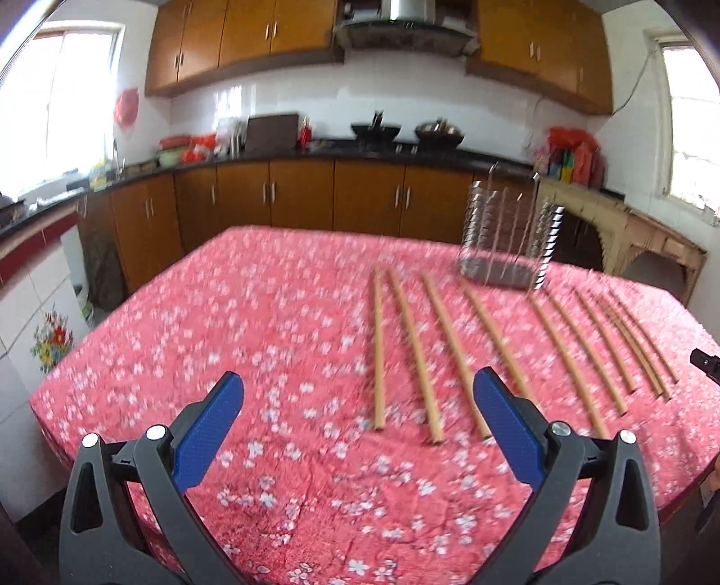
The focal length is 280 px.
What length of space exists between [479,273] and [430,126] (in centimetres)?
141.8

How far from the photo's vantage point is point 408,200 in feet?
4.699

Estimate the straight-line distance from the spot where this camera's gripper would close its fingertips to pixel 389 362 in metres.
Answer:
0.107

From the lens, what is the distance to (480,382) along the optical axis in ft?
0.353

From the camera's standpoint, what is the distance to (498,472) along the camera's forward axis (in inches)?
5.37

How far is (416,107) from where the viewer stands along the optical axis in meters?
1.620

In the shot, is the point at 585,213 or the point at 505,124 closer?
the point at 585,213

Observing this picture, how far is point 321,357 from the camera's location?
0.763 ft

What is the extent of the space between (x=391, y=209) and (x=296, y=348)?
4.423 feet

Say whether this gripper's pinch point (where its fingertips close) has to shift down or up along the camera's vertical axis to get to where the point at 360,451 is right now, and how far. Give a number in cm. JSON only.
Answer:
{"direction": "down", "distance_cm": 6.6}

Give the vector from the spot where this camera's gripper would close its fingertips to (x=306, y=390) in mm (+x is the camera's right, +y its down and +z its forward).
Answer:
(-40, 39, 68)

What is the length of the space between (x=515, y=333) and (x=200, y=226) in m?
1.919

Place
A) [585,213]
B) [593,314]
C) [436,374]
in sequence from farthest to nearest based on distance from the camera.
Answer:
[585,213] > [593,314] > [436,374]

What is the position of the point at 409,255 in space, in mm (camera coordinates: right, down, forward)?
(81, -60, 443)

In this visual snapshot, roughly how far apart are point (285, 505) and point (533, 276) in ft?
1.339

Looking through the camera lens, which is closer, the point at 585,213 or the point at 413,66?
the point at 585,213

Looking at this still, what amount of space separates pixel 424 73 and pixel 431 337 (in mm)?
2050

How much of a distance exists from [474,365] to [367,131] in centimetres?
155.2

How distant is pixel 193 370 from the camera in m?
0.200

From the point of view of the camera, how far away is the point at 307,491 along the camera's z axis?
0.420 ft

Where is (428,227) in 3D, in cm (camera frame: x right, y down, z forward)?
(38.6, -36.4, 149.4)

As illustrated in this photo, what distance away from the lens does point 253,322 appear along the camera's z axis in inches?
10.54

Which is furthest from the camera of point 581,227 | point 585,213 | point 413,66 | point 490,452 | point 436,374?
point 413,66

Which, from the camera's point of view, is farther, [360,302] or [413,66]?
[413,66]

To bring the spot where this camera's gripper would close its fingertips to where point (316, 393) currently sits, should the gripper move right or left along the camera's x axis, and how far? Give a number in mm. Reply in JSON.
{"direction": "left", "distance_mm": 32}

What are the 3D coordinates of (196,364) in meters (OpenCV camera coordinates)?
(-0.141, 0.063, 0.206)

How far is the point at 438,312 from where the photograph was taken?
0.298 metres
